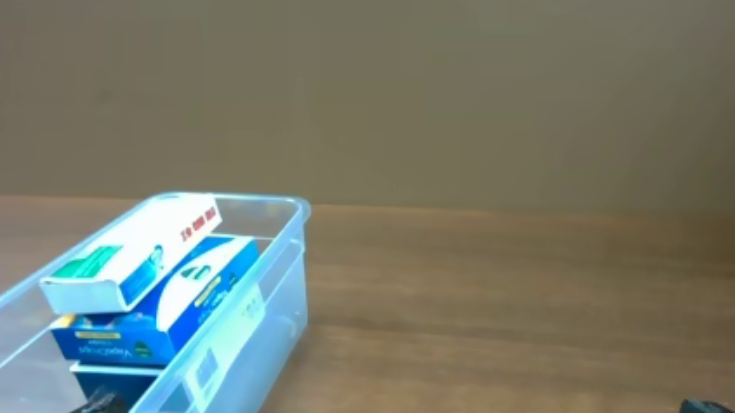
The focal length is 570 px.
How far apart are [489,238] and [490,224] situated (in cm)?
3.2

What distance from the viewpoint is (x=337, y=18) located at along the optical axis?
0.576 m

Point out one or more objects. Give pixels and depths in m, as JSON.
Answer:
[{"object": "plain brown wall", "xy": [565, 49], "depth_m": 0.538}]

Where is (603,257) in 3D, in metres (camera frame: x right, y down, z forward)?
(0.221, 0.048, 0.505)

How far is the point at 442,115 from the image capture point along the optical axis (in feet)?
1.948

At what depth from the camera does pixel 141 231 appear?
1.246 feet

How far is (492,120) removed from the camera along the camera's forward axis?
0.583 metres

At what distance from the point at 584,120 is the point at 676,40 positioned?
0.111m

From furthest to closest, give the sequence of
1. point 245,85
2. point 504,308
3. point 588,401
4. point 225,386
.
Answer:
point 245,85, point 504,308, point 588,401, point 225,386

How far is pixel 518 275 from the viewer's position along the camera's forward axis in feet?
1.603

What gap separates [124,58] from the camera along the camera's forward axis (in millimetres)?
646

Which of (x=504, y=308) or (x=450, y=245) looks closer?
(x=504, y=308)

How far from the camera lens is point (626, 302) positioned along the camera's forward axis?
1.432 ft

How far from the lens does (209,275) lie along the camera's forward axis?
368mm

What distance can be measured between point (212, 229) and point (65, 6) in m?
0.386

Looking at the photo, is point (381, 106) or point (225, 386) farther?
point (381, 106)

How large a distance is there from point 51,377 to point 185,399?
0.682 feet

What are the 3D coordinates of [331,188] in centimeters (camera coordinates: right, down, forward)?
(-4.0, -2.1, 65.9)
